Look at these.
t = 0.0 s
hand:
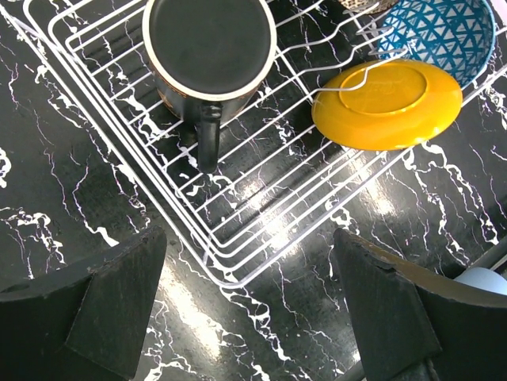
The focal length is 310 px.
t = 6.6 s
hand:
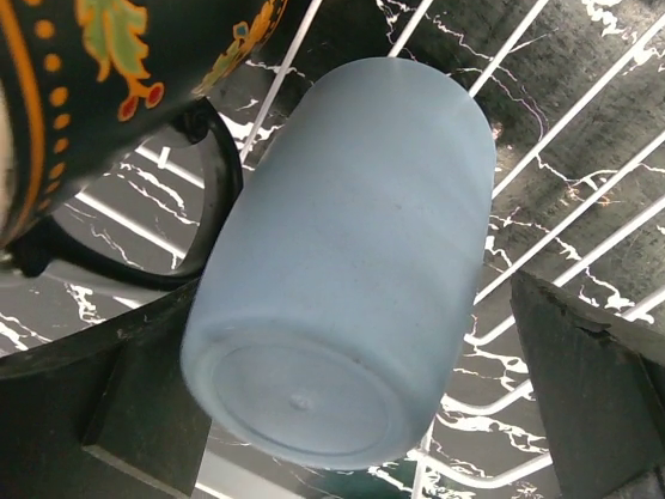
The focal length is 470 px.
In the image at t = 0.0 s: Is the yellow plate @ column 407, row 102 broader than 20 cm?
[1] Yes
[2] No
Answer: 2
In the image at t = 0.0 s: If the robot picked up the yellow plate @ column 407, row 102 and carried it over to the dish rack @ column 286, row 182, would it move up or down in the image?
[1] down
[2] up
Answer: 1
